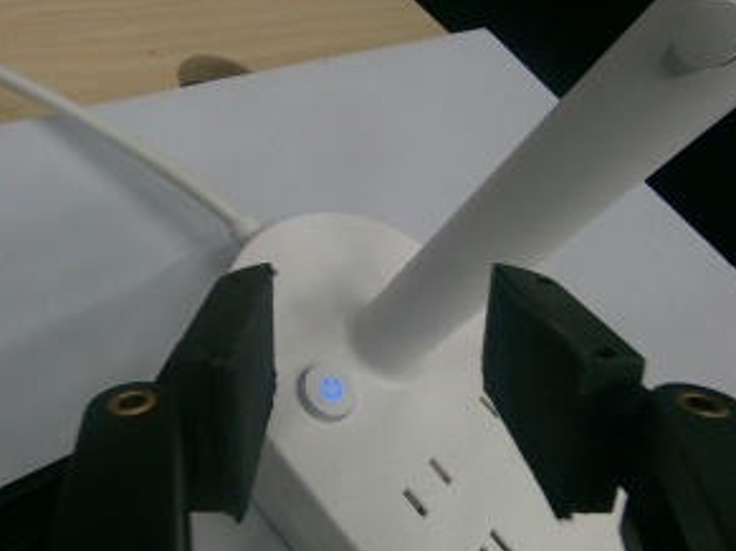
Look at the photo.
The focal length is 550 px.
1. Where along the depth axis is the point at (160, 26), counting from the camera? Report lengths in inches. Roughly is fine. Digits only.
11
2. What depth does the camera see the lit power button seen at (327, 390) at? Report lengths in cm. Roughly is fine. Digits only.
15
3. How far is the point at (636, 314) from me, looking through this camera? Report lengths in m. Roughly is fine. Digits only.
0.31
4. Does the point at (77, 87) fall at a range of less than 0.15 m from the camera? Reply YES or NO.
NO.
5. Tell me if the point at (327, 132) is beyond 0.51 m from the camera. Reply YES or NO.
NO.
